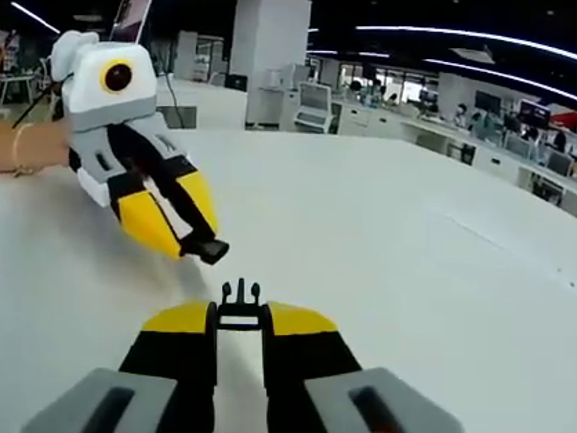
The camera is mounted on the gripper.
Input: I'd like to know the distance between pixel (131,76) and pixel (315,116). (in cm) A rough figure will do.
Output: The distance is about 329 cm.
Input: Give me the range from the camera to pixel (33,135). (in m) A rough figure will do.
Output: It's about 0.22 m away.
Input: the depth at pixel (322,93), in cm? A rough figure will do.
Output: The depth is 315 cm.
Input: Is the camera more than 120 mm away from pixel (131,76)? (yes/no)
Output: yes
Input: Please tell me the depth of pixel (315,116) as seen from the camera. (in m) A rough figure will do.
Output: Approximately 3.27 m.
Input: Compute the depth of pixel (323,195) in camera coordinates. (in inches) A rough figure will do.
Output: Estimated at 15 in.
